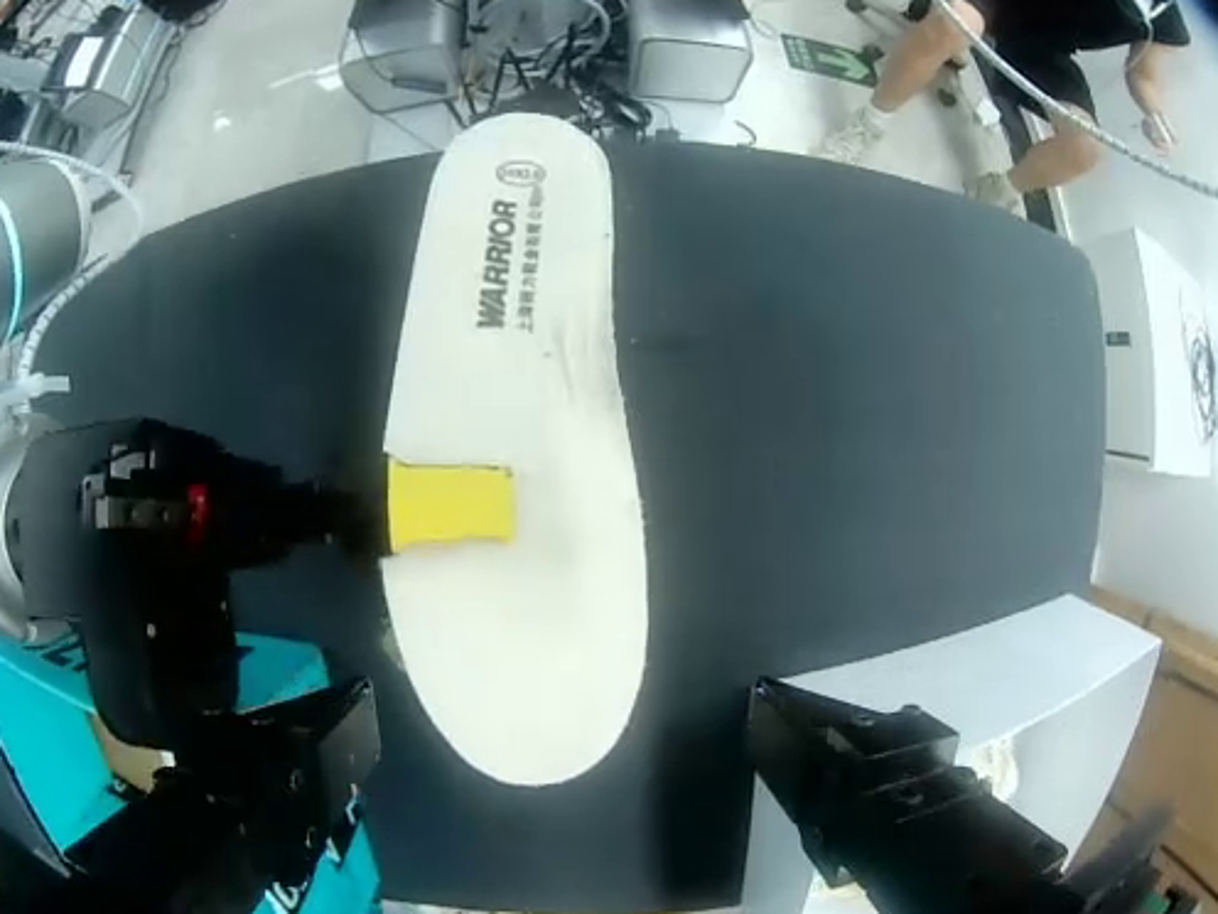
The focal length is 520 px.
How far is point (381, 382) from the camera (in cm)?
32.5
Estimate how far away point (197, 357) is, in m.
0.323
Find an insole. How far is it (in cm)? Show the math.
Position in the image: (504, 416)
Opposite edges: (384, 450), (632, 450)
Span in pixels = 632 - 384 = 248 px
Physical span ~ 7.8 cm
Distance from the camera = focal length * physical span / span in pixels = 520 * 7.8 / 248 = 16.4 cm
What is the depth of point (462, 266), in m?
0.157
